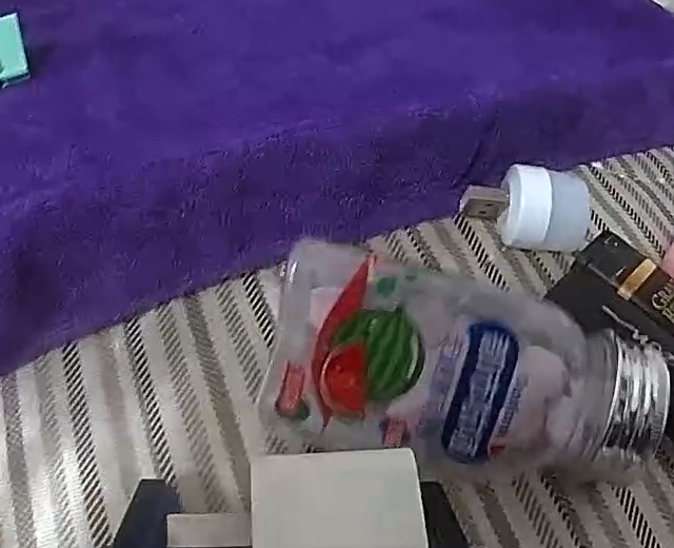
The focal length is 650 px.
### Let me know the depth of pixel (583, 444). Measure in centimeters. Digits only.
11.5

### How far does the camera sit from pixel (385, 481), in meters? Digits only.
0.101

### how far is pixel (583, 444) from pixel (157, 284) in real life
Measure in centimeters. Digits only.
10.0

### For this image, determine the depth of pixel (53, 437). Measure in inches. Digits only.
5.0

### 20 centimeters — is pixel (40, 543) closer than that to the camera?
Yes

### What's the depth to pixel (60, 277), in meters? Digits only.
0.132

